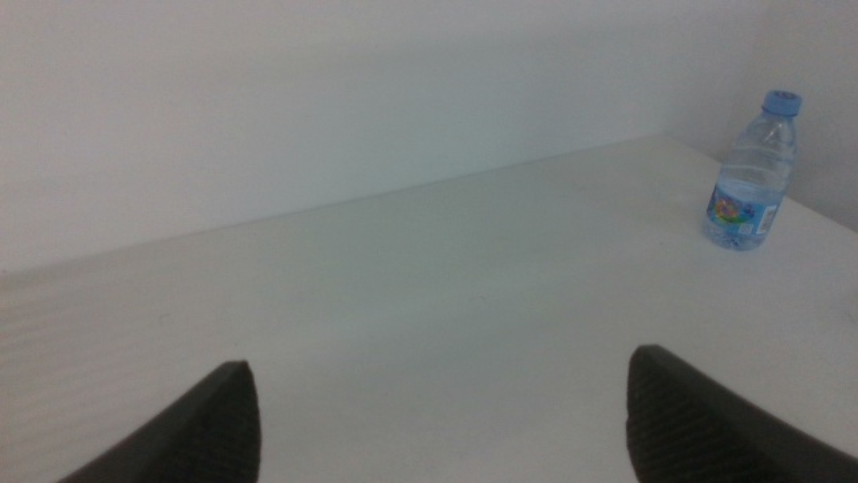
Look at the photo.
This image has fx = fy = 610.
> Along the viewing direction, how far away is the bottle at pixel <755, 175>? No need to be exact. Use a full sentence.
In this image, the depth of the bottle at pixel <755, 175> is roughly 599mm.
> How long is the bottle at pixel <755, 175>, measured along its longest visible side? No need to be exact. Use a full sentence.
The span of the bottle at pixel <755, 175> along its longest direction is 164mm.
